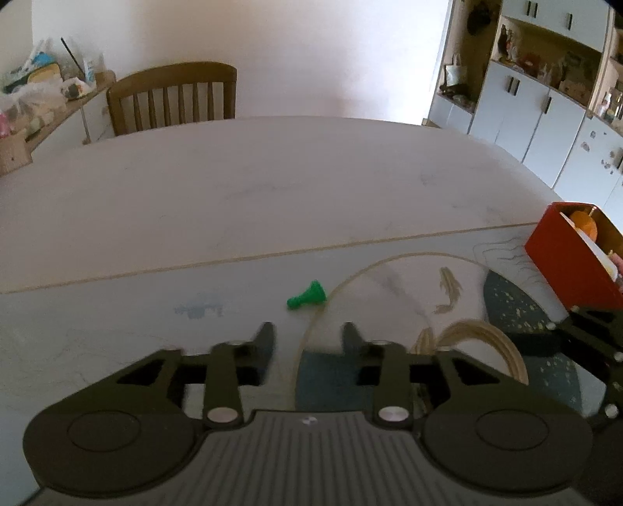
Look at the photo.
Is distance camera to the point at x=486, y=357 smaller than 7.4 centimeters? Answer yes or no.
No

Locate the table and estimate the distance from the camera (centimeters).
x=234, y=187, 28.5 centimeters

